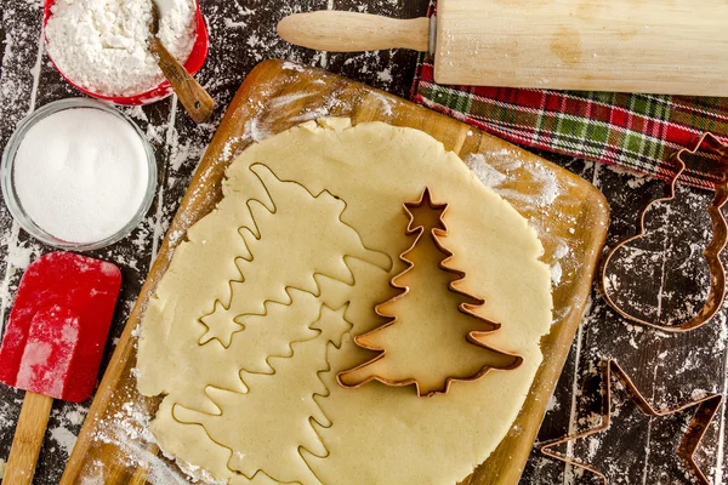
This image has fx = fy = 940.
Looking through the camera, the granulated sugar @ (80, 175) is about 56.5 centimetres away.
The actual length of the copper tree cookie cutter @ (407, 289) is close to 12.0 centimetres.
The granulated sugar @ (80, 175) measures 8.2 centimetres across.
